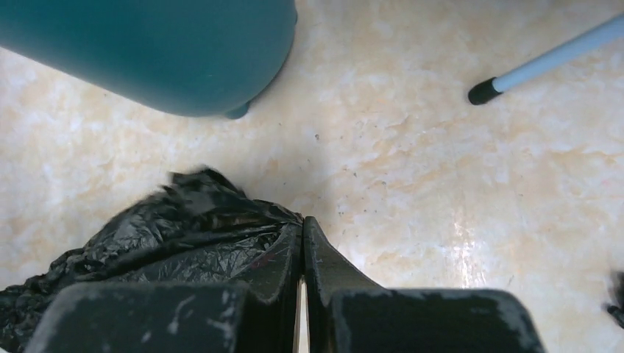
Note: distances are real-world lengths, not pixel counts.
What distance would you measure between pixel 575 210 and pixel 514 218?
48mm

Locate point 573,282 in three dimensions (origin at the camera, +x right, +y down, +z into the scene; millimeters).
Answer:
(221, 87, 265)

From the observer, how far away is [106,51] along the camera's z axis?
7.30 inches

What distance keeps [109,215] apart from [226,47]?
10.50 inches

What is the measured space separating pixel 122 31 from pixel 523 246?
1.117 ft

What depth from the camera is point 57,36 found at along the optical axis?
0.532ft

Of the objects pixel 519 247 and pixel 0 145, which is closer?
pixel 519 247

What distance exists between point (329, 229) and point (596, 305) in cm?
23.1

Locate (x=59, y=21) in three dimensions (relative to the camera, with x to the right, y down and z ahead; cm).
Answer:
(-12.3, -7.6, 15.2)

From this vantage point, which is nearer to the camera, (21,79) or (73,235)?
(73,235)

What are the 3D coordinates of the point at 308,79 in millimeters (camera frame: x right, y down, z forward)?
(-4, -108, 345)

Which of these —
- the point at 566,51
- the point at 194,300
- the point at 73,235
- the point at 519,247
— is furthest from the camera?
the point at 73,235

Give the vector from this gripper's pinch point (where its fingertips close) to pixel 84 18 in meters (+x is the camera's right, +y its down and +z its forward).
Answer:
(-0.110, -0.101, 0.008)

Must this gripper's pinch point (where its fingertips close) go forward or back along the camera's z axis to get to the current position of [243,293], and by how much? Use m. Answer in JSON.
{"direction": "back", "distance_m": 0.114}

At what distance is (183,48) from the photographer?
0.701ft

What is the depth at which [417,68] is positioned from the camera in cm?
32.0

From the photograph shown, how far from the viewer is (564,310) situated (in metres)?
0.264

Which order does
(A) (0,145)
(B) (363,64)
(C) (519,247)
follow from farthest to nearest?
1. (A) (0,145)
2. (B) (363,64)
3. (C) (519,247)

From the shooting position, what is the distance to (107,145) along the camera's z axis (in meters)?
0.392

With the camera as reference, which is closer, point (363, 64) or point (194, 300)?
point (194, 300)

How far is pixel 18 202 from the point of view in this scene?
41.2cm

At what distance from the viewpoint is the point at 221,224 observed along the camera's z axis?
0.806 ft

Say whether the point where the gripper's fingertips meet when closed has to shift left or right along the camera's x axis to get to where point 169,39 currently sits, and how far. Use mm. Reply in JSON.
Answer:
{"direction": "left", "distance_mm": 87}

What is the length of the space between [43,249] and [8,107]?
21.3 cm

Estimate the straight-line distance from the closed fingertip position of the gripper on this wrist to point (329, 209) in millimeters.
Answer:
173

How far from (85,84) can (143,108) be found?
0.101 metres

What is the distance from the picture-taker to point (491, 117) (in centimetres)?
29.8
